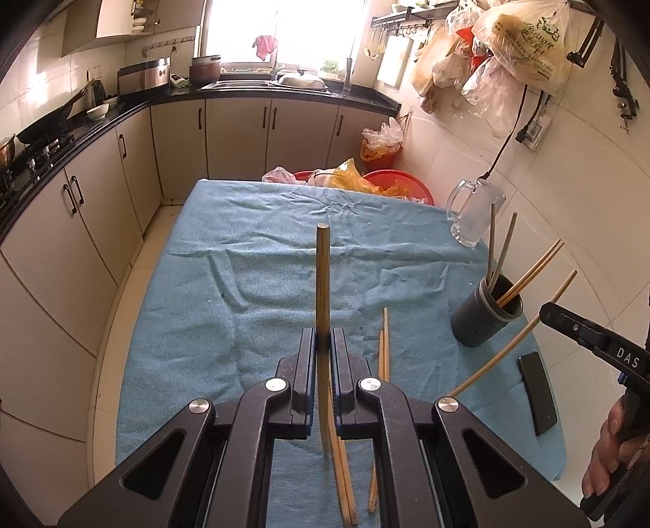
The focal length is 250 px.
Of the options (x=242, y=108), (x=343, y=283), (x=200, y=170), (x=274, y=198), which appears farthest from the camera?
(x=200, y=170)

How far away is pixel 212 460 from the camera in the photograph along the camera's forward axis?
0.179 ft

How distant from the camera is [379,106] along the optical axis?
3.780ft

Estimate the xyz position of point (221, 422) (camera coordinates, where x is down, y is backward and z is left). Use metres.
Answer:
(0.047, -0.063, 0.032)

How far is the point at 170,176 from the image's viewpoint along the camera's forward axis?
129.1cm

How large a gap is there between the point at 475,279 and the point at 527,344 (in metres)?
0.183

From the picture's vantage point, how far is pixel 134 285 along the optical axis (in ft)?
3.355

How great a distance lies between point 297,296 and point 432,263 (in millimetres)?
271

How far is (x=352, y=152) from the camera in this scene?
1.363m

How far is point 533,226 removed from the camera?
477 millimetres

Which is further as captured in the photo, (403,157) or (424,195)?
(403,157)

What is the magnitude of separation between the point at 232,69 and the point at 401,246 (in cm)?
182.2

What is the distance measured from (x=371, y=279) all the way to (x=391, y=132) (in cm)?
99.8

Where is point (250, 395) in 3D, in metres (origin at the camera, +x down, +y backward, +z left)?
(0.041, -0.073, 0.024)

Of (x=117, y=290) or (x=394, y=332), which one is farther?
(x=117, y=290)

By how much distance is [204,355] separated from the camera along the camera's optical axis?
0.256m

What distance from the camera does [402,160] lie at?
1.165 metres

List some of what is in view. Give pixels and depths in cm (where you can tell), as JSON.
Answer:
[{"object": "hanging yellow plastic bag", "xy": [527, 35]}, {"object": "table", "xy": [243, 265], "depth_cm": 35.4}]
